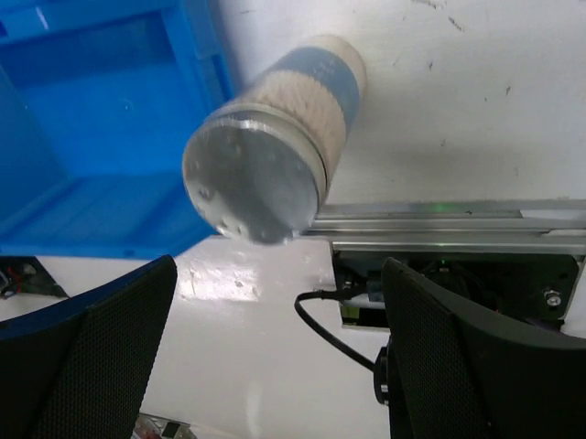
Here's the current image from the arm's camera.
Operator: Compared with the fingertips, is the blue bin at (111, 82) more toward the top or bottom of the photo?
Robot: top
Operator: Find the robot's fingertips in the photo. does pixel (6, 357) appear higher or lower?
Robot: lower
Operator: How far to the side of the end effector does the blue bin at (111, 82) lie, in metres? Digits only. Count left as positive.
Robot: 0.147
